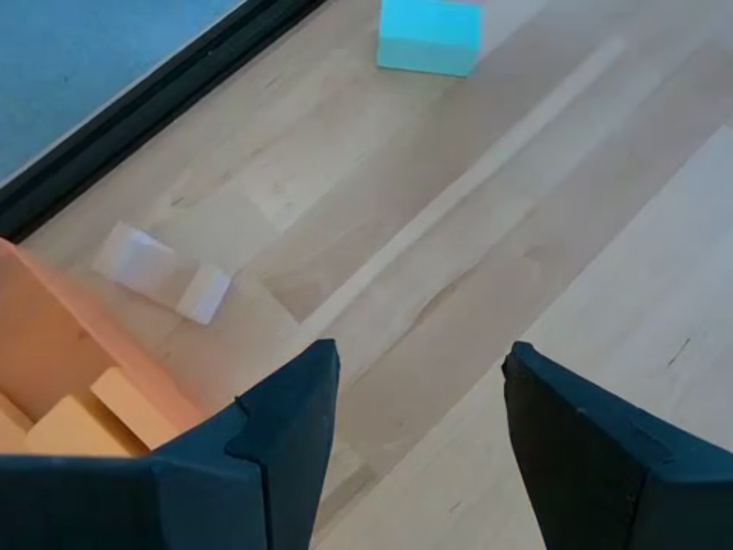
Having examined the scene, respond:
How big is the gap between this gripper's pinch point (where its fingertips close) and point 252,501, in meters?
0.061

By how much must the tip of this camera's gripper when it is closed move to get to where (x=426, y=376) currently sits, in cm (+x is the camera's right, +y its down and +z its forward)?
(2.3, 3.8, 17.5)

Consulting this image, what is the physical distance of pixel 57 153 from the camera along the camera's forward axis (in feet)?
0.944

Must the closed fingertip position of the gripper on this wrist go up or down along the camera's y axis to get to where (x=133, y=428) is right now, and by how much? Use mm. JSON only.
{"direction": "down", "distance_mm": 54}

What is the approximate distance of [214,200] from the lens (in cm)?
30.1

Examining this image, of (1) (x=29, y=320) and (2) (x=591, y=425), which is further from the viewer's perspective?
(1) (x=29, y=320)

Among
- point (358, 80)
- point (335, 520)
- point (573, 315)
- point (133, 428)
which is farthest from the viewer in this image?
point (358, 80)

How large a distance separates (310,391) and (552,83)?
31.8cm

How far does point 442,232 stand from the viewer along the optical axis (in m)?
0.303

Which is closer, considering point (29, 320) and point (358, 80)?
point (29, 320)

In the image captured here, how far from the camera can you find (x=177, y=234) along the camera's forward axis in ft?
0.969

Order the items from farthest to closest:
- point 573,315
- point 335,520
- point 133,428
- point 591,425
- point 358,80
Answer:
point 358,80 → point 573,315 → point 335,520 → point 133,428 → point 591,425

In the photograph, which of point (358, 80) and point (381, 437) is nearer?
point (381, 437)

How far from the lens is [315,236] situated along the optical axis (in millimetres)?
299

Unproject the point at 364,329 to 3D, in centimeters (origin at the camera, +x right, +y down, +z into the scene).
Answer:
(-0.1, 3.2, 28.9)

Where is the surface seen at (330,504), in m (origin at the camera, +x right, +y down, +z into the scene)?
(-0.020, 0.125, 0.268)

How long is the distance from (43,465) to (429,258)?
0.272 metres

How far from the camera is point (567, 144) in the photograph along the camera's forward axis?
1.046 feet

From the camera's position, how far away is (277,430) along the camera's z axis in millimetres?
65

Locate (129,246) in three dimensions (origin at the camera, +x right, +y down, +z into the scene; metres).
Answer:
(-0.128, -0.015, 0.268)

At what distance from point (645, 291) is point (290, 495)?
11.63 inches

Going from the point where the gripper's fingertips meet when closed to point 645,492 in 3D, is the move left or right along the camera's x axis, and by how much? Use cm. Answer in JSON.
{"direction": "right", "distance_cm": 2.1}

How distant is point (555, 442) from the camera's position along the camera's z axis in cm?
7.9

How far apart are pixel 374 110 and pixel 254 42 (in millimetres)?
89

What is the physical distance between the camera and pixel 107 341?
0.227 meters

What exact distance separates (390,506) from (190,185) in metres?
0.220

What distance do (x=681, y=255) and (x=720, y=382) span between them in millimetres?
79
